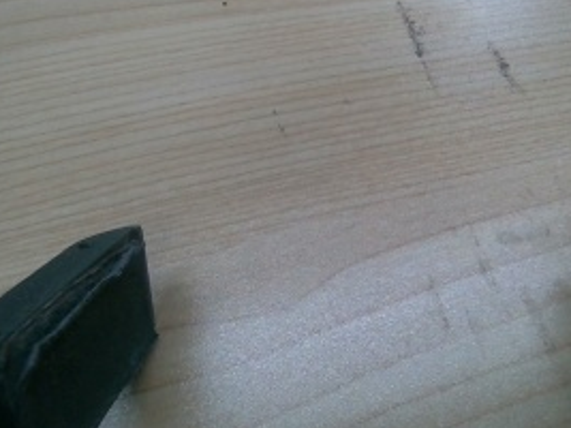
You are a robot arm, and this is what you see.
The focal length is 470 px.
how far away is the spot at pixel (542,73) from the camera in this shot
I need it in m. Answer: 0.121 metres.
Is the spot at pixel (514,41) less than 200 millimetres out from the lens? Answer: Yes.
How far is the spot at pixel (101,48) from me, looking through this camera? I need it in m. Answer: 0.138 metres.
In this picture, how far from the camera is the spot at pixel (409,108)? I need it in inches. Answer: 4.7 inches.
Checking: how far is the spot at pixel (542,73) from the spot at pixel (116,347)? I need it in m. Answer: 0.123 metres.
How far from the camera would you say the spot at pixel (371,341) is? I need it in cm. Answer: 9.5 centimetres.
